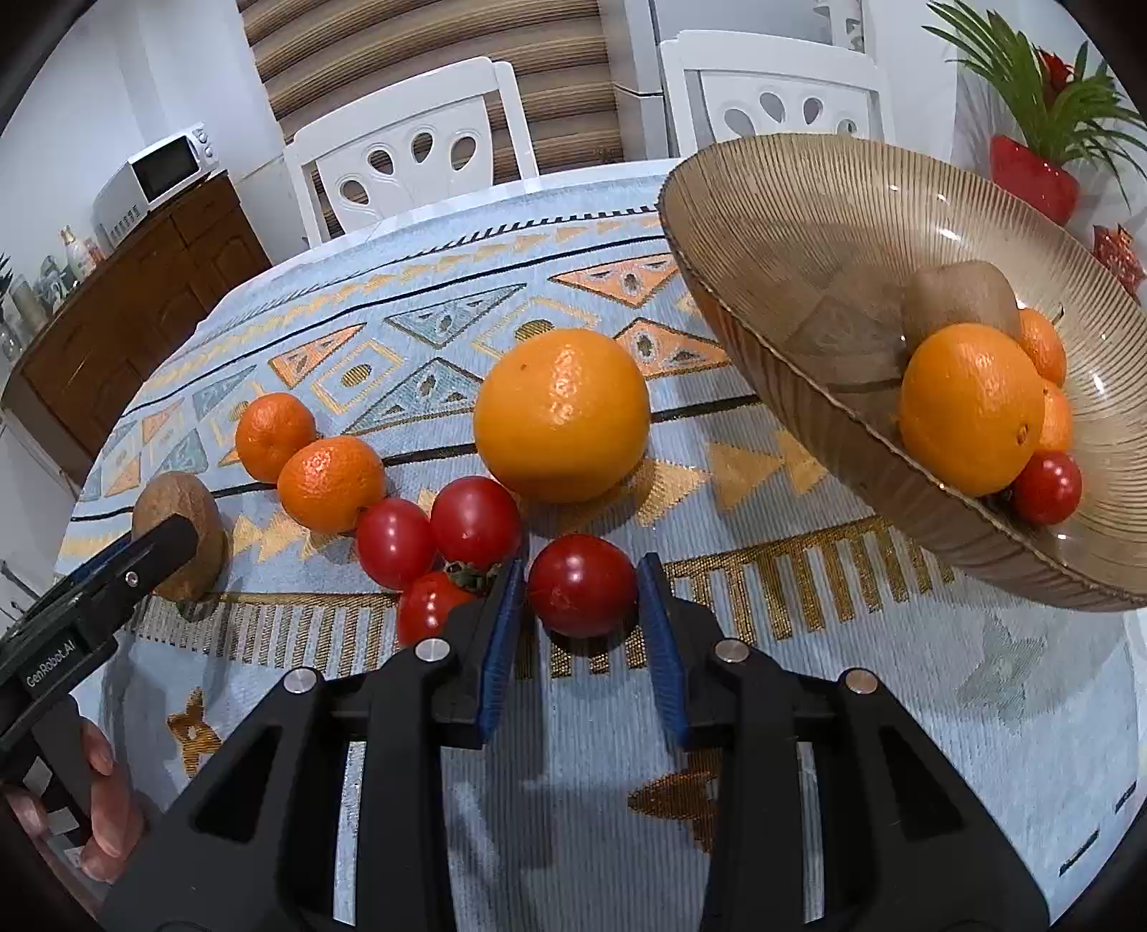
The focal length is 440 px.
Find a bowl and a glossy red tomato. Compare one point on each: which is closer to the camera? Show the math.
Bowl: at (798, 241), depth: about 19.1 cm
Glossy red tomato: at (475, 522), depth: about 12.6 cm
Comparison: 12.6 < 19.1
Closer to the camera: glossy red tomato
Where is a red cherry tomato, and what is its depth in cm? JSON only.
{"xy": [392, 538], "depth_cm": 12.7}
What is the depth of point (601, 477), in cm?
12.8
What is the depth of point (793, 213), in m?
0.19
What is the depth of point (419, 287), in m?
0.26
